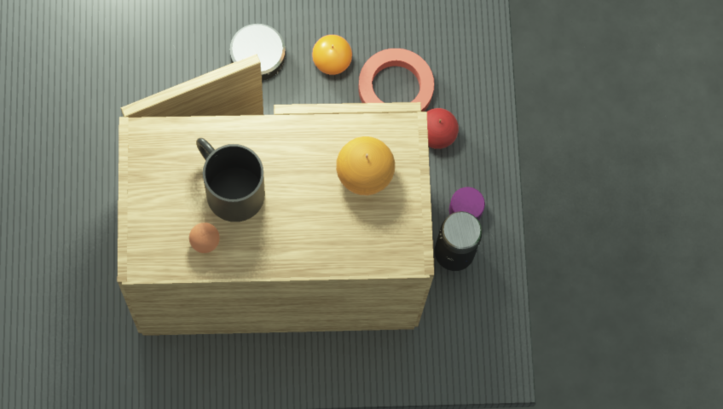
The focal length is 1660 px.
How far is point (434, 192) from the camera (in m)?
2.53
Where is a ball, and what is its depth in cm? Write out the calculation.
Location: (204, 238)
Edges: (189, 237), (219, 237)
Size in pixels = 219 − 189 = 30 px
Real size ≈ 3.8 cm
Distance = focal length × real size / size in pixels = 1660 × 3.8 / 30 = 210.3 cm
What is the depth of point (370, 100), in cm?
254.7
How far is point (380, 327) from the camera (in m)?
2.45
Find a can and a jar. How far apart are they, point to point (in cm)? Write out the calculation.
Can: at (262, 45), depth ≈ 255.5 cm
Jar: at (458, 241), depth ≈ 238.2 cm
Offset across the image ≈ 41.7 cm
Depth offset = 255.5 − 238.2 = 17.3 cm
Straight-line distance = √(offset across the image² + depth offset²) = √(41.7² + 17.3²) = 45.1 cm
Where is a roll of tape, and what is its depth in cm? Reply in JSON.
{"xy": [396, 60], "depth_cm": 257.0}
